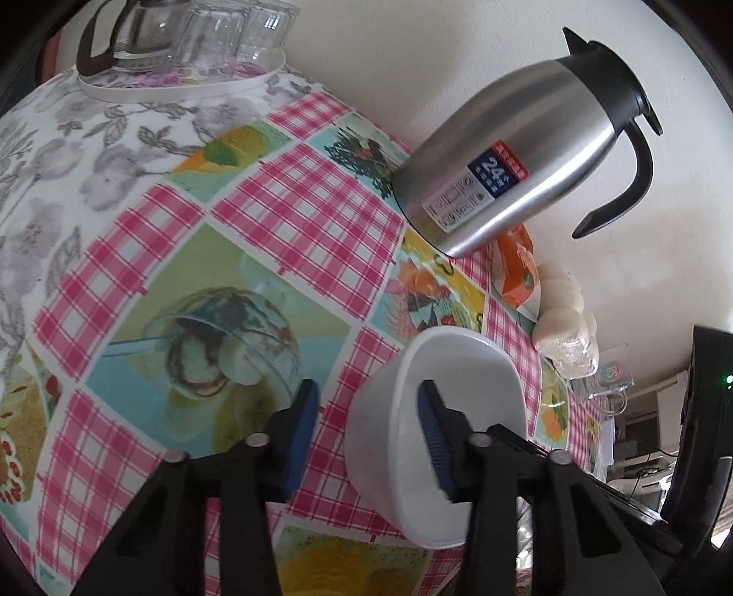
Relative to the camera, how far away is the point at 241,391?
5.06 inches

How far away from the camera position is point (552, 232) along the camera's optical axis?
0.361 metres

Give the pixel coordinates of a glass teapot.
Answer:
(145,38)

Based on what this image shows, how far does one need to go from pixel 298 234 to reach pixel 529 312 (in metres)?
0.281

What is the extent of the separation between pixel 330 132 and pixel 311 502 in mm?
310

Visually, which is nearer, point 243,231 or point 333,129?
point 243,231

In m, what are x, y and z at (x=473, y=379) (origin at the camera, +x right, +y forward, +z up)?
(0.068, 0.165, -0.040)

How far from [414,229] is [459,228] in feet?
0.144

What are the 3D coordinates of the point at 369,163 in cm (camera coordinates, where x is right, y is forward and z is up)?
(0.4, 25.5, 15.3)

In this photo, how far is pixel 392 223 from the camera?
0.240 m

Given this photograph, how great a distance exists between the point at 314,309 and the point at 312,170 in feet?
0.405

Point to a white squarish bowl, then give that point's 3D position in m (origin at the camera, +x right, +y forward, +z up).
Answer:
(476, 382), at (0.070, 0.165, -0.042)

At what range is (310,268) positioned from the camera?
0.175 m

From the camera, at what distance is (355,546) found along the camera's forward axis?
0.125 m

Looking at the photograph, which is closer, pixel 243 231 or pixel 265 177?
pixel 243 231

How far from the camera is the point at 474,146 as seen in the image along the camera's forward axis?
0.597ft

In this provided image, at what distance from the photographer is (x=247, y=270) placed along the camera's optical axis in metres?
0.151

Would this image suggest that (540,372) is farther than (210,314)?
Yes

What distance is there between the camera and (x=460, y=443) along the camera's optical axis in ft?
0.265
